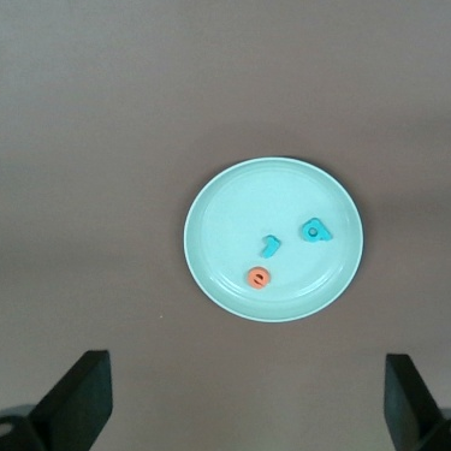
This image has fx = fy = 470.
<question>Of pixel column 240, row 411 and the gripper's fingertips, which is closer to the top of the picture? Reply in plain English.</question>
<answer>The gripper's fingertips are nearer the top of the picture than pixel column 240, row 411.</answer>
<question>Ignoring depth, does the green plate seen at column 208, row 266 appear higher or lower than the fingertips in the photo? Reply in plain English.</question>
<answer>The green plate seen at column 208, row 266 is higher in the photo.</answer>
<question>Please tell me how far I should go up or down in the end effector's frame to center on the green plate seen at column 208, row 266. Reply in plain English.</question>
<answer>The up/down move of the end effector in its own frame that lines it up with the green plate seen at column 208, row 266 is 6.7cm down.</answer>
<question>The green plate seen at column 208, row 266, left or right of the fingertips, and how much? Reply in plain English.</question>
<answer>Taken left-right from the claw, the green plate seen at column 208, row 266 is located 7.2cm to the left.</answer>
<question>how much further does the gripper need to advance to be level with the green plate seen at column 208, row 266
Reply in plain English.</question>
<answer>The axial distance from the jaws to the green plate seen at column 208, row 266 is 37.3cm.</answer>
